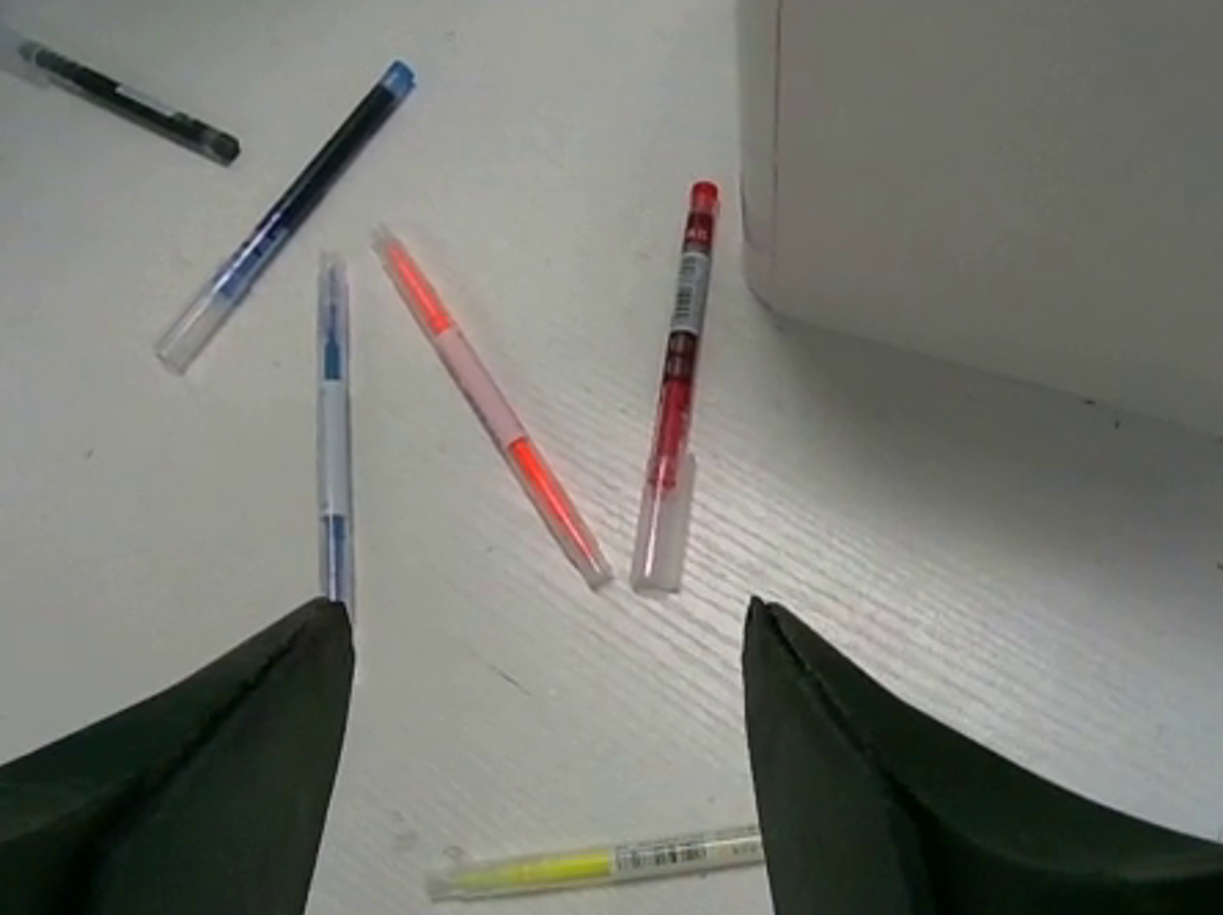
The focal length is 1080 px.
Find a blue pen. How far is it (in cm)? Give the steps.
Location: (226, 287)
Endpoints: (165, 364), (407, 65)
Size in pixels = √((407 − 165)² + (364 − 65)²) = 385 px
Real size ≈ 14.3 cm
Depth = focal length × real size / size in pixels = 1080 × 14.3 / 385 = 40.1 cm
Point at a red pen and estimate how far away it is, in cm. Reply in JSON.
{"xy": [660, 545], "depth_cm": 32.9}
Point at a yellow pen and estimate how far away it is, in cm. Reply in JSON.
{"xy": [710, 850], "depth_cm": 29.5}
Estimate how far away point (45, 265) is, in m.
0.405
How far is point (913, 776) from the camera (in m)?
0.088
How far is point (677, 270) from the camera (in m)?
0.364
